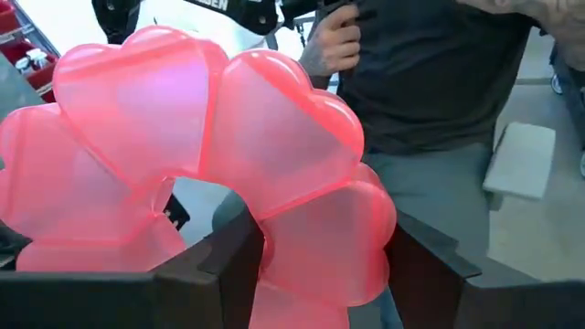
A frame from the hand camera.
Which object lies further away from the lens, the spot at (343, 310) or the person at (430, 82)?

I think the person at (430, 82).

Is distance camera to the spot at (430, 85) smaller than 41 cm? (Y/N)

N

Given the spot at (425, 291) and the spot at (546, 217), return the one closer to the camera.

That would be the spot at (425, 291).

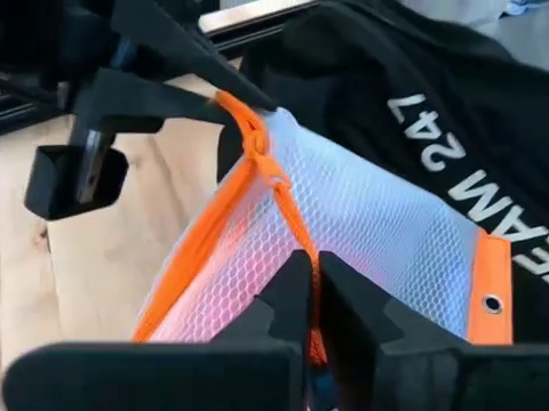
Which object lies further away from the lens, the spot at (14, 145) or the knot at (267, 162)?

I think the spot at (14, 145).

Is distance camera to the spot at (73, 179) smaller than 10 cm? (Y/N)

N

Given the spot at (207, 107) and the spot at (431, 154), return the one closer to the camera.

That would be the spot at (207, 107).

